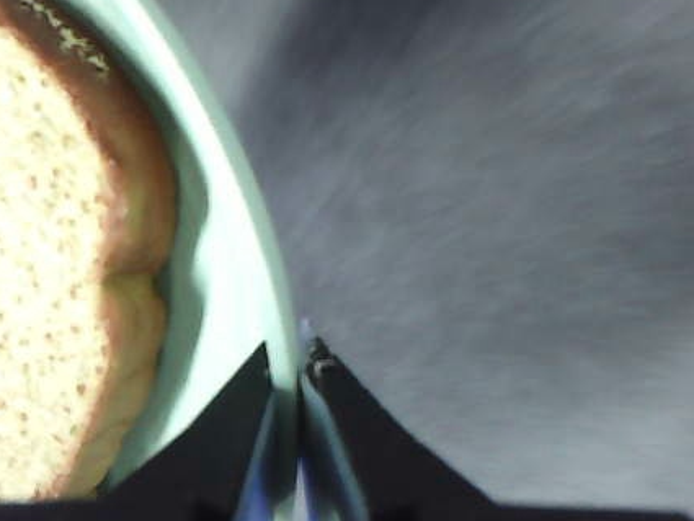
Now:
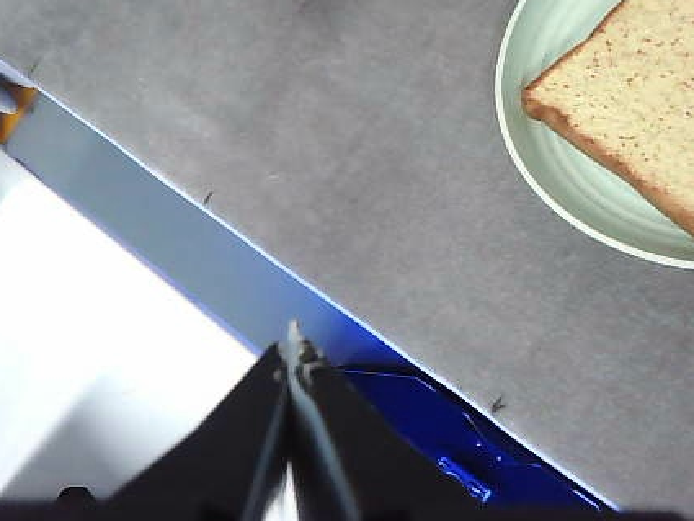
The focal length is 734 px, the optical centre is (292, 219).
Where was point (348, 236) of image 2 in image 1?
hidden
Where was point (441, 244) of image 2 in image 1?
hidden
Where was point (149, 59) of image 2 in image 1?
out of view
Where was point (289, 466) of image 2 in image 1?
on the gripper
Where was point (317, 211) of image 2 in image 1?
hidden
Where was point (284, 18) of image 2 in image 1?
hidden
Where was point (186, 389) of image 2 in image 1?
out of view
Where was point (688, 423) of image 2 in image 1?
out of view
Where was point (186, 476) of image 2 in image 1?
on the gripper
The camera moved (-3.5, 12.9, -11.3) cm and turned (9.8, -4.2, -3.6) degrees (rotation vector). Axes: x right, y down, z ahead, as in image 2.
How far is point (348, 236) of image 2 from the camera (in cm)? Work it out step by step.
Same point in image 1: hidden, so can't triangulate
Estimated depth ≈ 41.1 cm
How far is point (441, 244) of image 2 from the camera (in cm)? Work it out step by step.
Same point in image 1: hidden, so can't triangulate
Estimated depth ≈ 38.5 cm
